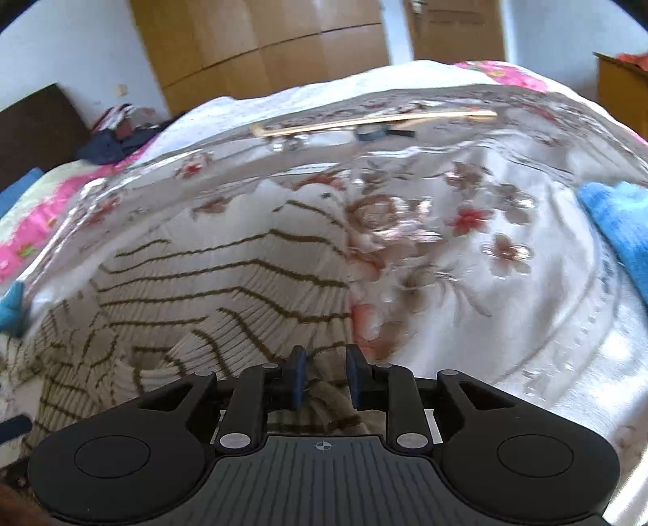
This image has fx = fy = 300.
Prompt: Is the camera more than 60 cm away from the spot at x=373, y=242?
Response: No.

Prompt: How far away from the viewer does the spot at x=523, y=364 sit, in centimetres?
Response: Looks like 14.1 cm.

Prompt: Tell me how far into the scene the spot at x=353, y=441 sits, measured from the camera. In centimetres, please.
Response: That's 5.6 cm.

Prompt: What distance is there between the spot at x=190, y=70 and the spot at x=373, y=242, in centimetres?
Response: Just about 225.3 cm.

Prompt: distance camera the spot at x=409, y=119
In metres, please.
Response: The depth is 0.443 m.

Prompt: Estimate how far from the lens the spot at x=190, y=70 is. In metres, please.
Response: 1.633 m from the camera.

